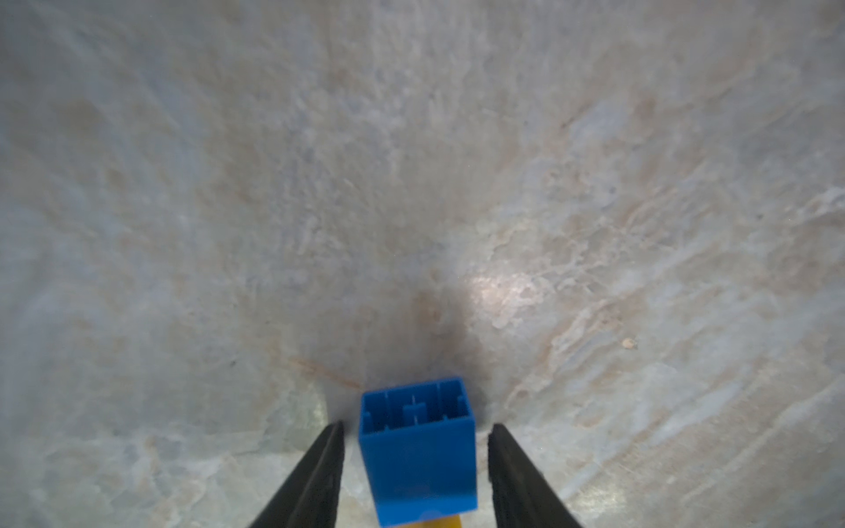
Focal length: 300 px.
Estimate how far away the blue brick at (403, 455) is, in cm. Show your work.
Real size ≈ 3.1 cm
Edge pixels: (364, 462), (474, 443)
Size in the image = √((474 − 364)² + (462 − 443)²) = 112 px
Distance = focal length × real size / size in the image = 300 × 3.1 / 112 = 8.3 cm
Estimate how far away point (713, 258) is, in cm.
8.7
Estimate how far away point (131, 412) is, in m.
0.085
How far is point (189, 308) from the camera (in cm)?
7.6
